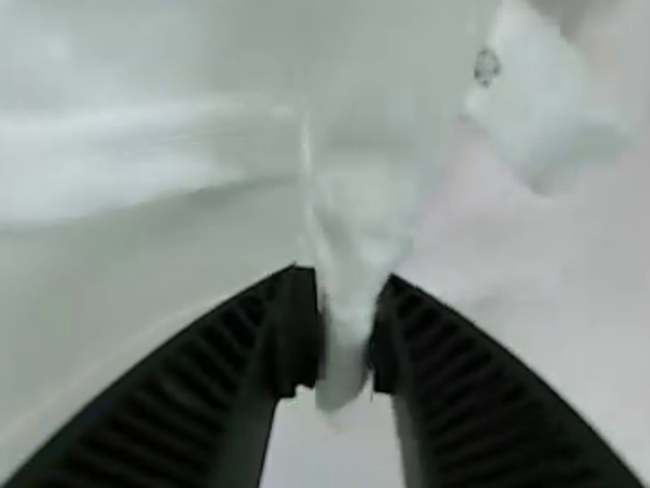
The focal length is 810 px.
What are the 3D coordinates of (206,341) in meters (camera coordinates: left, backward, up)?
(0.016, -0.112, -0.013)

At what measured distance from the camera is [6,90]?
6.56 inches

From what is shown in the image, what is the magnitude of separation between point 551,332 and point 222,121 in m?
0.092

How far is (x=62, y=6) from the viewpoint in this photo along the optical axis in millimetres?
161

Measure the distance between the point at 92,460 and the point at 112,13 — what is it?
10.0cm

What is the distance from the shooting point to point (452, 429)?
0.308ft

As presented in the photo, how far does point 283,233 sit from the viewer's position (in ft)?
0.569

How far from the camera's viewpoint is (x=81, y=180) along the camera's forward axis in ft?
0.561

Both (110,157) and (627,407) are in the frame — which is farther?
(627,407)

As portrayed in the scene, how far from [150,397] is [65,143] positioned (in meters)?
0.085

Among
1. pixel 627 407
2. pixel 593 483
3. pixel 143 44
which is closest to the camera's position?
pixel 593 483

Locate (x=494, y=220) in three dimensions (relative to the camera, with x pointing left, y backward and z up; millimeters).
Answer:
(-38, -182, 5)

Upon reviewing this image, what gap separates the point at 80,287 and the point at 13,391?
0.106 feet

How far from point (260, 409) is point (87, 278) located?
86 mm

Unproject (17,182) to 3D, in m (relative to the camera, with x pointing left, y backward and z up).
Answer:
(0.063, -0.170, 0.013)

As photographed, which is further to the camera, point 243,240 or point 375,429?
point 375,429

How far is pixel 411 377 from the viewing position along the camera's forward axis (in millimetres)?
105

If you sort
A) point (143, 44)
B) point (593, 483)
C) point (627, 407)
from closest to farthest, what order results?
point (593, 483) → point (143, 44) → point (627, 407)

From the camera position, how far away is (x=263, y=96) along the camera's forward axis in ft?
0.528

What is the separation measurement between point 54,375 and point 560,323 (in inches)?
4.66

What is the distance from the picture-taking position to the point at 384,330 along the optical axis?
11.8 cm

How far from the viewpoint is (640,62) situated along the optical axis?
164 mm
